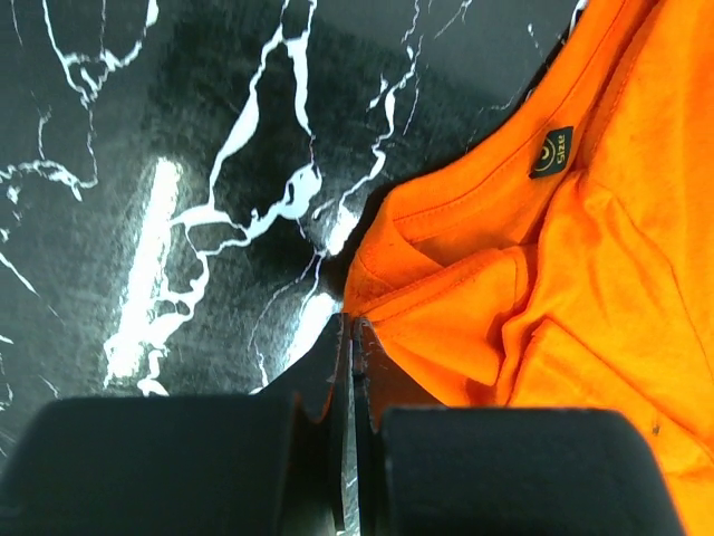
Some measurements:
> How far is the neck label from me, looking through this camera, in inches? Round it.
6 inches.
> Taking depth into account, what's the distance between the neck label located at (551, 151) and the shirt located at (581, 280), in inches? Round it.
2 inches.
